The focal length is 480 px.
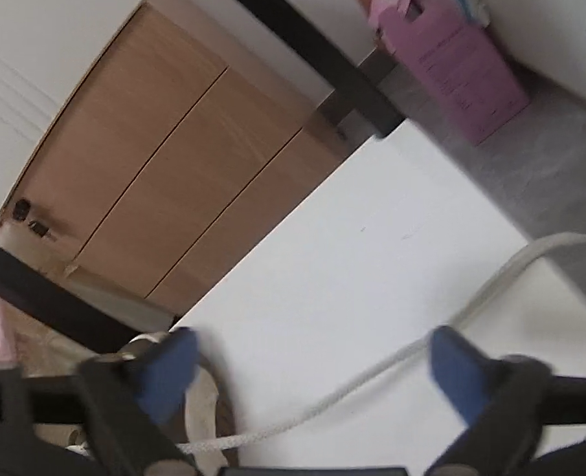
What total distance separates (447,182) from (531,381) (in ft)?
0.647

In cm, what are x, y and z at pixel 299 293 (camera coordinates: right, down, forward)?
(0.4, 3.6, 31.2)

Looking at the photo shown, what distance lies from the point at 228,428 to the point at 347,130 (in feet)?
3.060

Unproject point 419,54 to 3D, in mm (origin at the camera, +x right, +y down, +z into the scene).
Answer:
(189, -276, 672)

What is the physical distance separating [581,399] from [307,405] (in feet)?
0.664

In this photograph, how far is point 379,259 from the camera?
10.80 inches

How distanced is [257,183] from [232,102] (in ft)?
0.448

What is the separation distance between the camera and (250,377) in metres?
0.308

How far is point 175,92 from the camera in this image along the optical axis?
2.023 feet

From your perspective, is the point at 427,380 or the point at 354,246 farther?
the point at 354,246

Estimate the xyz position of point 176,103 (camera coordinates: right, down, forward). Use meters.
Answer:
(-0.159, -0.181, 0.627)

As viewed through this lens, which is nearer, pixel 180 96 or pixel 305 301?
pixel 305 301

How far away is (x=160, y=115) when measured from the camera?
2.068 ft

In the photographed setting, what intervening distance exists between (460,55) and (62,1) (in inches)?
23.48

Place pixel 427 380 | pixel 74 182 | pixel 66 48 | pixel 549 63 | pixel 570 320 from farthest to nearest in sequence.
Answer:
pixel 74 182, pixel 549 63, pixel 66 48, pixel 427 380, pixel 570 320

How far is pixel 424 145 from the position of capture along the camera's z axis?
0.293m

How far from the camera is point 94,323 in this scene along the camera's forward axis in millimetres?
424

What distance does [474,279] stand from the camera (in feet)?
0.718

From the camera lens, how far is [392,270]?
0.264 metres

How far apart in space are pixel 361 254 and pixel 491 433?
0.224 meters

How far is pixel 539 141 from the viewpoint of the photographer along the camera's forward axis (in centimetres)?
71.4

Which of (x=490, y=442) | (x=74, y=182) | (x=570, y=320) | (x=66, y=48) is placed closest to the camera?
(x=490, y=442)

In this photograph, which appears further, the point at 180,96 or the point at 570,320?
the point at 180,96
